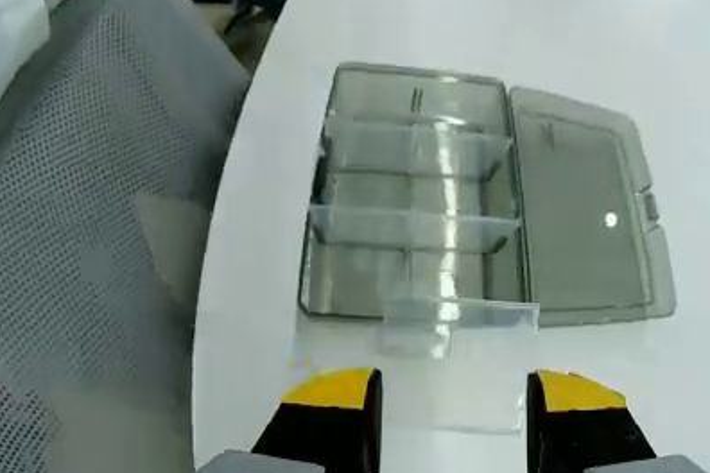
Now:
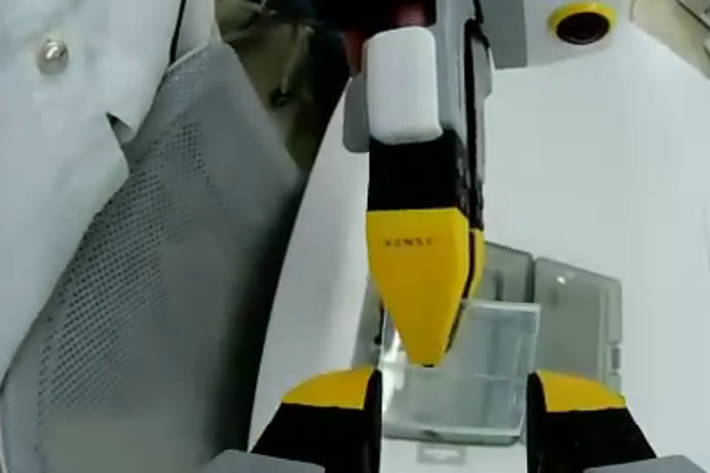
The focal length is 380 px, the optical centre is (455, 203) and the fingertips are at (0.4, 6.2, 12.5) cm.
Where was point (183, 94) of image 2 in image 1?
out of view
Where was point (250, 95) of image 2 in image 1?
out of view
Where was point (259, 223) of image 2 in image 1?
[208, 134]
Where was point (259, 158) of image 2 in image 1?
[201, 57]
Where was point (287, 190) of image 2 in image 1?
[237, 94]
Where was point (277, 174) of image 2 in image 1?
[225, 77]
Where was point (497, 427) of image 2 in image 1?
[499, 299]
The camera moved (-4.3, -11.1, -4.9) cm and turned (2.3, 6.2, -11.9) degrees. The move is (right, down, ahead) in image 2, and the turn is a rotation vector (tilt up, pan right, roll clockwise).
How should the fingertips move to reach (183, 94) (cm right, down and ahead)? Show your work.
In image 1: out of view, so can't triangulate
Depth by eye: about 16.3 cm
Right of the camera: about -14.9 cm
Down from the camera: about -6.0 cm
Offset = (right, down, depth) - fingertips = (-14.9, -6.0, 16.3) - (0.4, 6.2, 12.5) = (-15.3, -12.2, 3.8) cm
Between the fingers? no
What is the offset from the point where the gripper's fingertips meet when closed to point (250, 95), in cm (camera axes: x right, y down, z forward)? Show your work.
In image 1: out of view, so can't triangulate
Depth by eye: about 22.0 cm
Right of the camera: about -13.7 cm
Down from the camera: about -7.2 cm
Offset = (right, down, depth) - fingertips = (-13.7, -7.2, 22.0) - (0.4, 6.2, 12.5) = (-14.1, -13.4, 9.5) cm
Between the fingers? no
